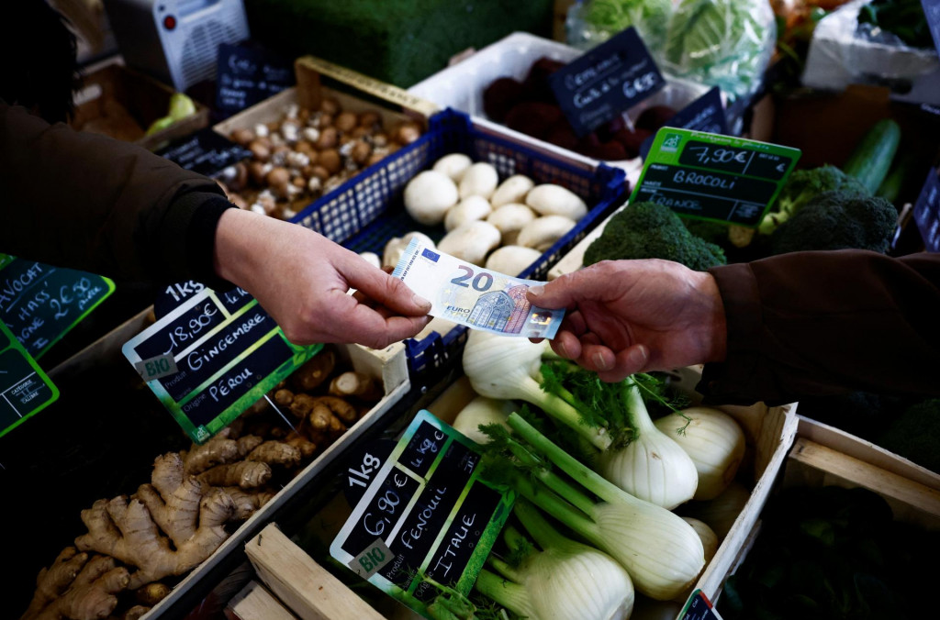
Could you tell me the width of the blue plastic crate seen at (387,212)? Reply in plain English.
It's about 29.1 centimetres across.
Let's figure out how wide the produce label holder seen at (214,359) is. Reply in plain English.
14.5 centimetres or so.
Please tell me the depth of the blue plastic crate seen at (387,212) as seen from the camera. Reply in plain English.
It's roughly 102.6 centimetres from the lens.
